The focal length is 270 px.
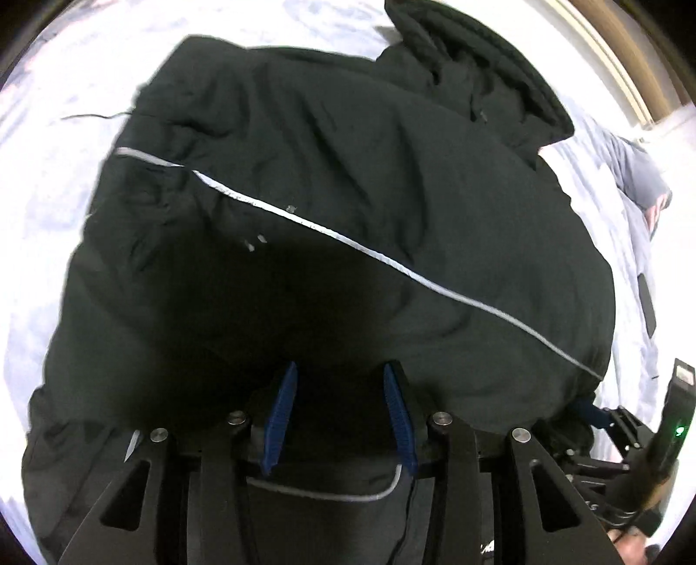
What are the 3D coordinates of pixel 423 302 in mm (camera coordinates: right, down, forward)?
(42, 3, 138)

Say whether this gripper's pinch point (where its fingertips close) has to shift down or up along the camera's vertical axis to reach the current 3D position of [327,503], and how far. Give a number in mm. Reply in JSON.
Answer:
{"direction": "down", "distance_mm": 69}

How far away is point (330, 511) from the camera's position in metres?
0.11

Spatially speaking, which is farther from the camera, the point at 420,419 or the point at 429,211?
the point at 429,211

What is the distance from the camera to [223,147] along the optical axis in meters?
0.12

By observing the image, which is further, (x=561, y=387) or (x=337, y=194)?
(x=561, y=387)

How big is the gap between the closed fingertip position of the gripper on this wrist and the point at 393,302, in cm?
4.1

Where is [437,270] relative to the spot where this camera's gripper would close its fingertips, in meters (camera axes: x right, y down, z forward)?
(0.053, -0.050, 0.014)

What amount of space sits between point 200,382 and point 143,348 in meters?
0.03

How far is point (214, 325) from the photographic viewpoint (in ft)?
0.35

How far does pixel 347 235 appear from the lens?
5.22 inches

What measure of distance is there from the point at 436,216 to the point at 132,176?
16.9 centimetres

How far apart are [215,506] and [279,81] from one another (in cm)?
20.0

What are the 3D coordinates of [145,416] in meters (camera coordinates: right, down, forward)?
(-0.090, 0.054, 0.090)

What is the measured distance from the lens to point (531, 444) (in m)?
0.06

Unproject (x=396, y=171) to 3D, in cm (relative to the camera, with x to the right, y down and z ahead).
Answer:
(3.0, -7.1, 13.9)

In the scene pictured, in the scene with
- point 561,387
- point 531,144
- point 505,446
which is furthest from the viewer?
point 531,144

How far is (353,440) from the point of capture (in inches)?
4.63

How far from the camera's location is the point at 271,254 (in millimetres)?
120

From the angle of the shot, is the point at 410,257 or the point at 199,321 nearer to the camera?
the point at 199,321

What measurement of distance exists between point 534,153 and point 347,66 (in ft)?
0.68

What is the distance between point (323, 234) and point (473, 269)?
0.299ft

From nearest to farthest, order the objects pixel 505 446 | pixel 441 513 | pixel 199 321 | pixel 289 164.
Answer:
pixel 441 513, pixel 505 446, pixel 199 321, pixel 289 164

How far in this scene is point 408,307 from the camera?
0.14 meters

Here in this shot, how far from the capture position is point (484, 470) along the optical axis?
2.59 inches

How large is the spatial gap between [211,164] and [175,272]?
5.9 centimetres

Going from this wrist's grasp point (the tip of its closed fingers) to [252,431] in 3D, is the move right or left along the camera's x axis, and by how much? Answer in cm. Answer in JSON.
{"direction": "left", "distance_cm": 2.7}
